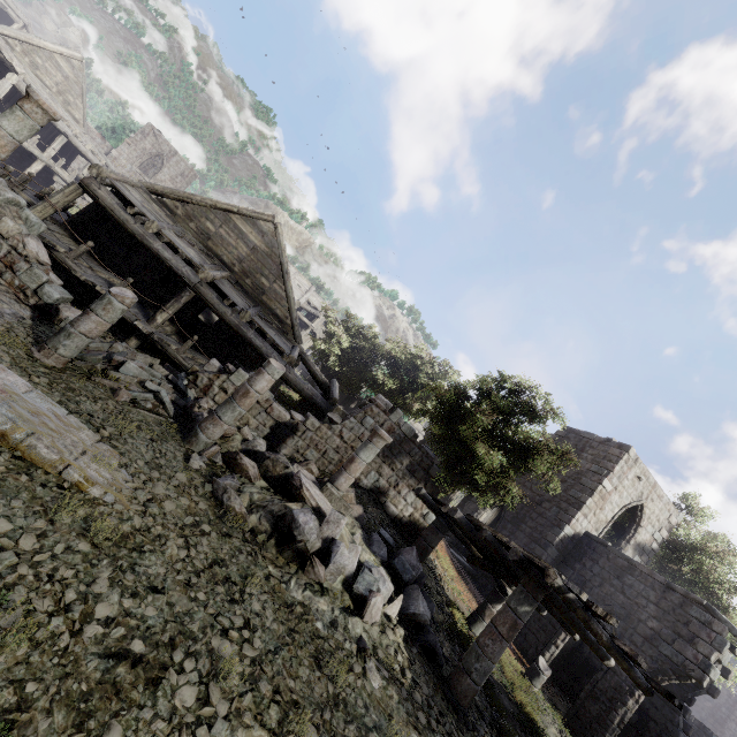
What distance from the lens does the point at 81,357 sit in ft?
29.1

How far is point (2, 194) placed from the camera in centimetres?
916

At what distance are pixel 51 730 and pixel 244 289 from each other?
14.1m

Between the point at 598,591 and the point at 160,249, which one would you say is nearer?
the point at 160,249

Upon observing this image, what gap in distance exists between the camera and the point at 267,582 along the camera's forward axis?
6375 mm

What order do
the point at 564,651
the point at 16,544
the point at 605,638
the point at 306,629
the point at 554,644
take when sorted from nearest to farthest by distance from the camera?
1. the point at 16,544
2. the point at 306,629
3. the point at 605,638
4. the point at 554,644
5. the point at 564,651

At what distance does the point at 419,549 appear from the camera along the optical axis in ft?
35.6

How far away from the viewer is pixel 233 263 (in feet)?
50.2

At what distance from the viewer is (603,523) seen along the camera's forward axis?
59.3ft

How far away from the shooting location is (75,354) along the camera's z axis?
314 inches

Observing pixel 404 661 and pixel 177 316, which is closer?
pixel 404 661

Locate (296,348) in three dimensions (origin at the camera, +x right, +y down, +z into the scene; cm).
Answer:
(-302, -85, 1547)

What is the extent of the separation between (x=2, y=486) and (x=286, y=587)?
439 centimetres

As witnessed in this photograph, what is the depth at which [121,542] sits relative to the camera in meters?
5.07

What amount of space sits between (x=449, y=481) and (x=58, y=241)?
1526 cm

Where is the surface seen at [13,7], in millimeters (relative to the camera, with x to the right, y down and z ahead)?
(-31965, -32483, 33156)

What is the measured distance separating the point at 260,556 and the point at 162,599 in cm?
220

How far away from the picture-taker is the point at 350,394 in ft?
135

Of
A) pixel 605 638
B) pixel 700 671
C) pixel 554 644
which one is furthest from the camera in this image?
pixel 554 644

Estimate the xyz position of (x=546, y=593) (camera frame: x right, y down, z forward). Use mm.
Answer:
(3772, 4773, 7812)

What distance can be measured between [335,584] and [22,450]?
18.4 ft

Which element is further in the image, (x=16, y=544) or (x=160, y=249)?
(x=160, y=249)

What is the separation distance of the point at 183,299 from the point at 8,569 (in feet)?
33.3
